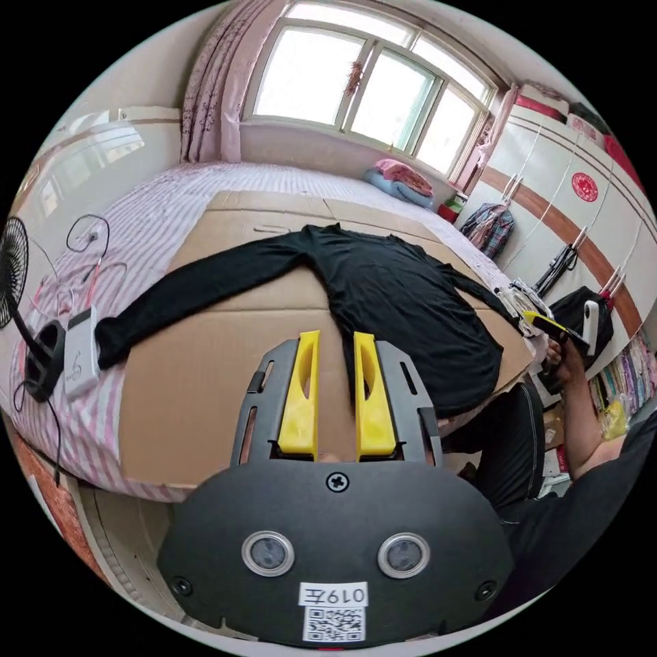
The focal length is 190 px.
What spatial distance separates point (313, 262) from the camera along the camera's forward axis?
1.718ft

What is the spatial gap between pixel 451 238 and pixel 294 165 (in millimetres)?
1953

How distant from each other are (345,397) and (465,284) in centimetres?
84.0

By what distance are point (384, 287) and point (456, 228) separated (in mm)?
3126

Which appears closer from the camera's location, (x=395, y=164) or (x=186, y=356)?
(x=186, y=356)

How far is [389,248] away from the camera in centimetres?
76.3

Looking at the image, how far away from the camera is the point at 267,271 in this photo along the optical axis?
469 millimetres

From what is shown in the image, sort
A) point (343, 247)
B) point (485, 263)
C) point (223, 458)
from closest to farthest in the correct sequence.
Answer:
1. point (223, 458)
2. point (343, 247)
3. point (485, 263)

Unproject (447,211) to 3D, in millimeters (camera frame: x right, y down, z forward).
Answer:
(1986, -2105, 2565)

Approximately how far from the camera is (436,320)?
0.538 m

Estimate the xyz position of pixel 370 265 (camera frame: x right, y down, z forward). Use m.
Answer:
(0.132, -0.233, 0.623)

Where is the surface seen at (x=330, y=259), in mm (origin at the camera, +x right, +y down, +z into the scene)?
(-2, -235, 580)

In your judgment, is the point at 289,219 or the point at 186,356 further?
the point at 289,219

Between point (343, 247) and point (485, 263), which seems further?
point (485, 263)

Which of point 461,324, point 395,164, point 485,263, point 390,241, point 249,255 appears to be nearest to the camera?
point 249,255

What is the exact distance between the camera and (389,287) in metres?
0.570

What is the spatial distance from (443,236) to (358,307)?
152.6 cm

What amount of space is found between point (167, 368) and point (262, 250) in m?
0.412

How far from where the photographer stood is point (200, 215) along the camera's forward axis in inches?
24.60

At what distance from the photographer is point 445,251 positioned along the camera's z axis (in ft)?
3.383

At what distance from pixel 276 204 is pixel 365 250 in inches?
20.44

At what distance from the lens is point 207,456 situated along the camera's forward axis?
213 mm

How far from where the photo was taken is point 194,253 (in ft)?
1.509
